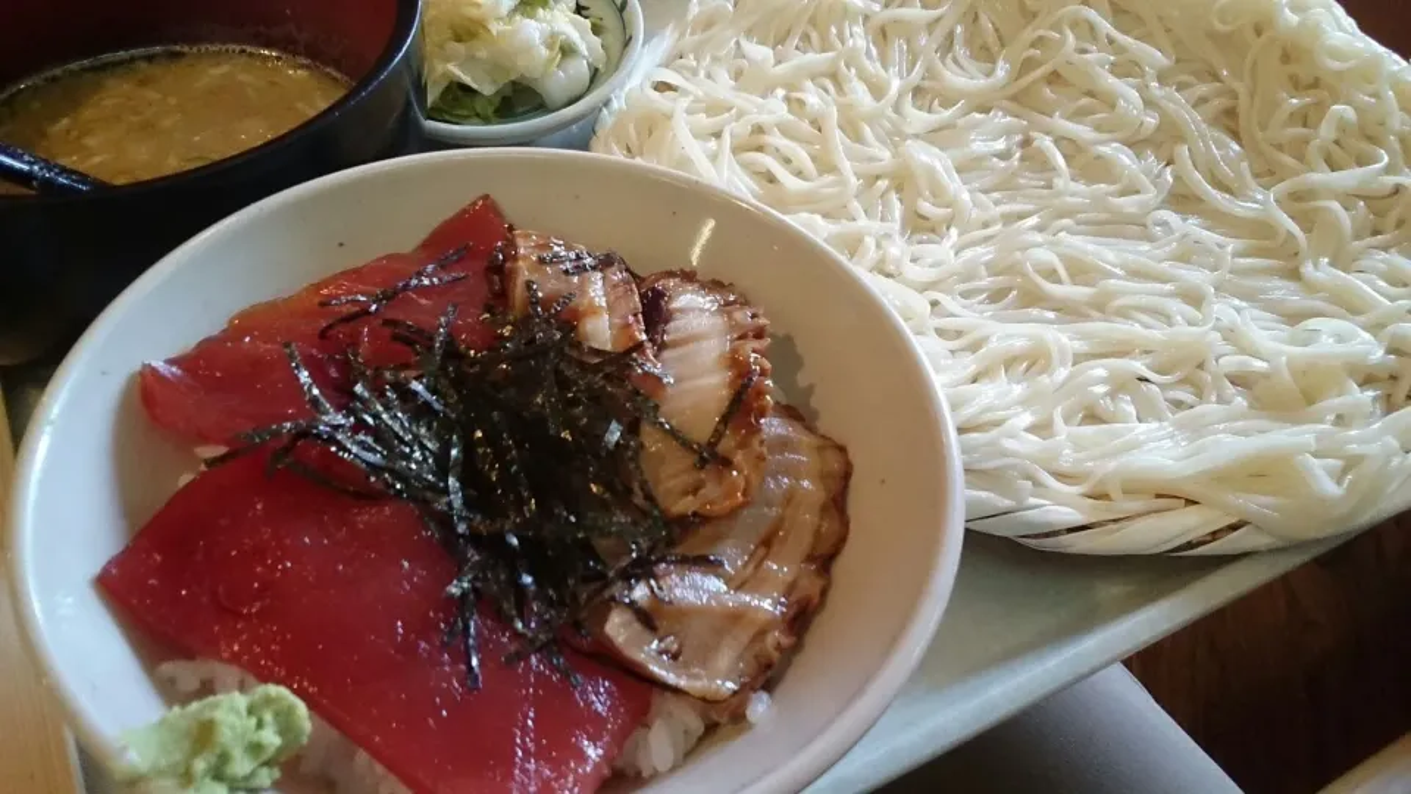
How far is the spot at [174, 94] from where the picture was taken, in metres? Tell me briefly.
Estimated at 0.259 m.
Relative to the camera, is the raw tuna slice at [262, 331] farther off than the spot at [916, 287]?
No.
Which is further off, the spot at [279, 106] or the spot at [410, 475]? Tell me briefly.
The spot at [279, 106] is farther.
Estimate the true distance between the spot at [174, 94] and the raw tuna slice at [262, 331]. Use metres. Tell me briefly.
It comes to 0.074 m.
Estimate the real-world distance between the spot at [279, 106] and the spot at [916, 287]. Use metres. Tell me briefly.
Somewhere around 0.114 m.
